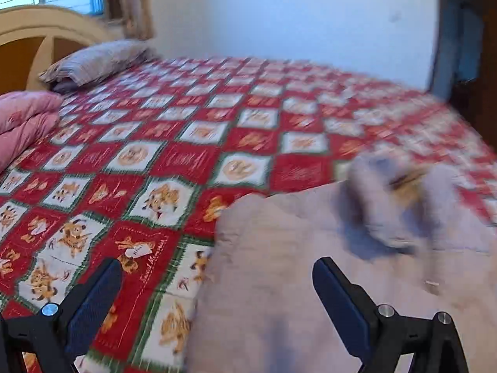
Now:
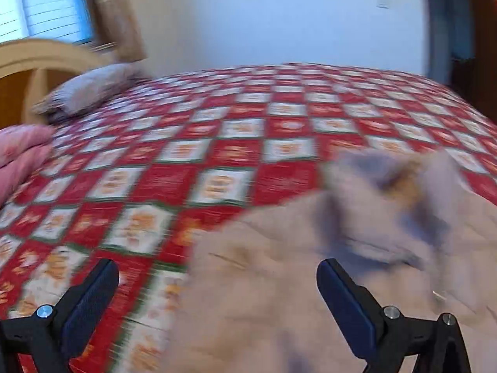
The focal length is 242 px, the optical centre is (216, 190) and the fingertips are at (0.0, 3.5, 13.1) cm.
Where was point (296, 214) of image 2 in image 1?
[316, 201]
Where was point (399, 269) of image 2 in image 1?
[400, 256]
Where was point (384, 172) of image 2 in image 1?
[393, 172]
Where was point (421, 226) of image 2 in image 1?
[420, 224]
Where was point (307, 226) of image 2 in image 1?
[327, 212]
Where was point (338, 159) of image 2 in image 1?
[348, 158]
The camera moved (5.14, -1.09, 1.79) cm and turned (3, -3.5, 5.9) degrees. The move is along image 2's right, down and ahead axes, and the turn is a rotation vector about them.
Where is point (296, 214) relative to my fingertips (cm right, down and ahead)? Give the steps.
In image 1: (316, 201)
Lens distortion: too large to triangulate
Depth ~ 24.3 cm
Right of the camera ~ 8.4 cm
Down from the camera ~ 2.5 cm
From the fingertips = (right, down, depth) - fingertips = (8.4, 2.5, 24.3) - (0.0, 3.5, 13.1) = (8.4, -1.0, 11.2) cm
Would the fingertips close on that exact spot? no
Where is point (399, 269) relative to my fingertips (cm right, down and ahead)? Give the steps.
In image 1: (400, 256)
Lens distortion: too large to triangulate
Depth ~ 16.6 cm
Right of the camera ~ 16.9 cm
Down from the camera ~ 7.3 cm
From the fingertips = (right, down, depth) - fingertips = (16.9, 7.3, 16.6) - (0.0, 3.5, 13.1) = (16.9, 3.8, 3.5) cm
Would the fingertips close on that exact spot? no
